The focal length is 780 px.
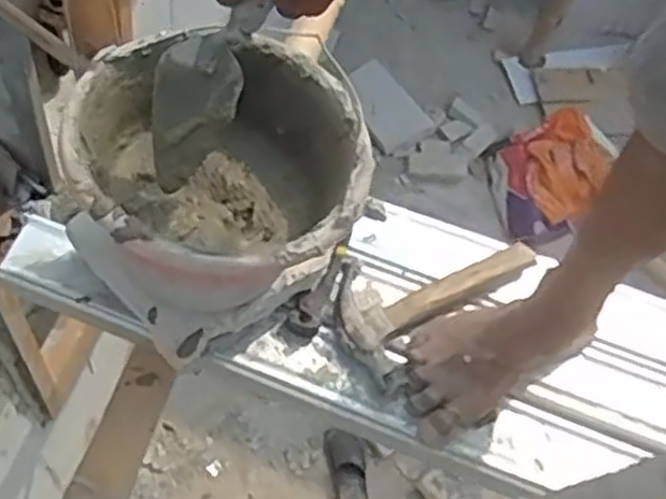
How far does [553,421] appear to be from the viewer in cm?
83.4

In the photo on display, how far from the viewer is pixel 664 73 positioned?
1.803ft

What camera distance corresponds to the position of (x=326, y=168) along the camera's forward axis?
0.702 meters

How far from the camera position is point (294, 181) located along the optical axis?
0.697 metres

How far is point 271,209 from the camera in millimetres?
693

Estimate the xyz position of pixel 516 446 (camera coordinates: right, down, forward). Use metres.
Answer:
(0.171, 0.187, 0.830)

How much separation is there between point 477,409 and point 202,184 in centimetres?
33.9

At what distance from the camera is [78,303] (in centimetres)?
78.4

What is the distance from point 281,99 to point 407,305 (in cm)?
25.9

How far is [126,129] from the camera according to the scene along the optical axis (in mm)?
693

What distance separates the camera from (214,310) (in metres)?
0.711

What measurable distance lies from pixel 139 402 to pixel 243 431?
176.3cm

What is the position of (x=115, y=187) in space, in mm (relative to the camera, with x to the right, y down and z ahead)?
(-194, -55, 674)

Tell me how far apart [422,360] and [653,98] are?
1.168ft

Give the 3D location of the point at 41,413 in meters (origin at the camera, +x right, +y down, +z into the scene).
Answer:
(-0.660, 0.371, 1.729)

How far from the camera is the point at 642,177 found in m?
0.645
